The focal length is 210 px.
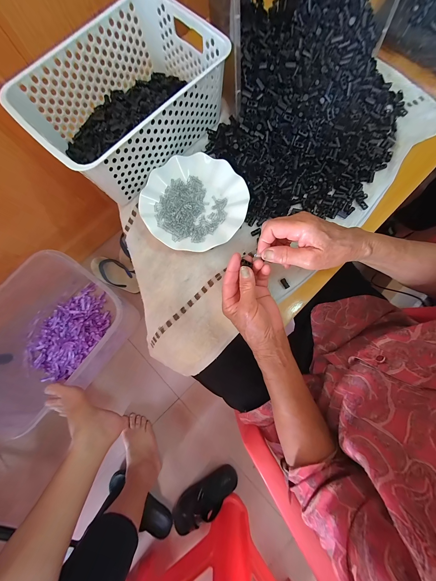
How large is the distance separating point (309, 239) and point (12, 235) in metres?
0.800

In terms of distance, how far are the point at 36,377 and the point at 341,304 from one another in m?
1.110

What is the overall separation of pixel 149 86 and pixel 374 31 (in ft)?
1.353

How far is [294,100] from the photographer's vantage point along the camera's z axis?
364mm

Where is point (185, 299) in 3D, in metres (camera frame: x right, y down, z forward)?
(-0.059, 0.015, 0.378)

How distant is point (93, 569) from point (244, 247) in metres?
0.701

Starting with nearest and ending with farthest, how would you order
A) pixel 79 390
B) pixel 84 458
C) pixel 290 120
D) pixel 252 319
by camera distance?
pixel 252 319 < pixel 290 120 < pixel 84 458 < pixel 79 390

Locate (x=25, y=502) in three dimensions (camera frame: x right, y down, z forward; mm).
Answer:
(-696, 768, 759)

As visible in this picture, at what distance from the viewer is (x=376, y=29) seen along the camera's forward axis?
14.15 inches

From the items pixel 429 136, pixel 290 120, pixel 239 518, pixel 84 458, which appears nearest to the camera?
pixel 290 120

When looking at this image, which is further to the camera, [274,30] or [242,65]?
[274,30]

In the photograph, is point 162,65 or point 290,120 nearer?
point 290,120

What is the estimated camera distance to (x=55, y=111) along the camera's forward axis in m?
0.362

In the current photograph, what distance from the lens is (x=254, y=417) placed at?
14.21 inches

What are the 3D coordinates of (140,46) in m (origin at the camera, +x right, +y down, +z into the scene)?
(-0.143, -0.452, 0.388)

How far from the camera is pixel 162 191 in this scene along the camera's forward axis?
0.384 m

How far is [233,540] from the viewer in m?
0.625

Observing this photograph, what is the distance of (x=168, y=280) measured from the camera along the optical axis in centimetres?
37.9

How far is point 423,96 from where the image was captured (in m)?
0.433

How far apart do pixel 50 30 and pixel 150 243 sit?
1.370ft

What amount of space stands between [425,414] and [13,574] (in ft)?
1.953

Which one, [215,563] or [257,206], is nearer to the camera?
[257,206]

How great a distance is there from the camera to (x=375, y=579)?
164 millimetres
